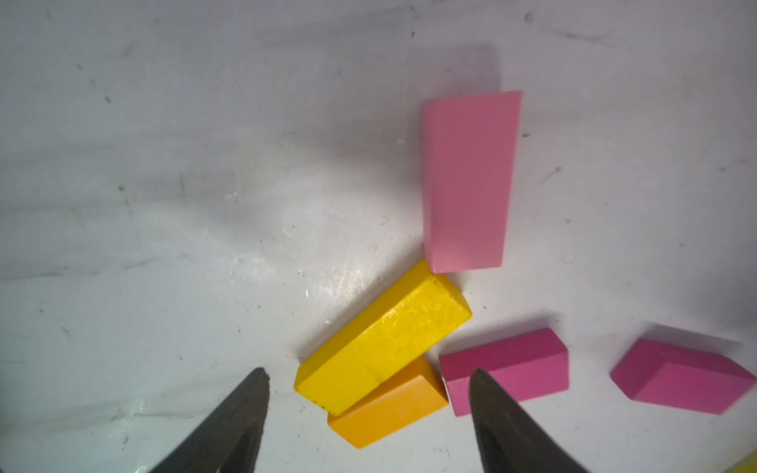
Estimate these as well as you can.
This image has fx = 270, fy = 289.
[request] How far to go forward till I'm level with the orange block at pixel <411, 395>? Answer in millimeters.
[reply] 22 mm
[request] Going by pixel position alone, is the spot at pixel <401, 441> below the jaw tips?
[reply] yes
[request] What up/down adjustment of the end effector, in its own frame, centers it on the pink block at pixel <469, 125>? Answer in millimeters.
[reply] up: 78 mm
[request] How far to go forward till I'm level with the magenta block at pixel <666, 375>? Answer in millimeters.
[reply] 25 mm
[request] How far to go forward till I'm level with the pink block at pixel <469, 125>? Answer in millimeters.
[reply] 28 mm
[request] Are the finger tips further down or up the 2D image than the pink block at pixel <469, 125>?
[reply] down
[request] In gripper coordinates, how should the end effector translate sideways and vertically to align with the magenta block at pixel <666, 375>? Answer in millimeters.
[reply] right: 146 mm / down: 31 mm
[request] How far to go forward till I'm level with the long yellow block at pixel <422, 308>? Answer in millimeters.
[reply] 25 mm
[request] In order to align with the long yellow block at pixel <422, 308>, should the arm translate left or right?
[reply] right
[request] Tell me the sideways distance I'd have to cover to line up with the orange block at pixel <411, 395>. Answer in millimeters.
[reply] right: 19 mm
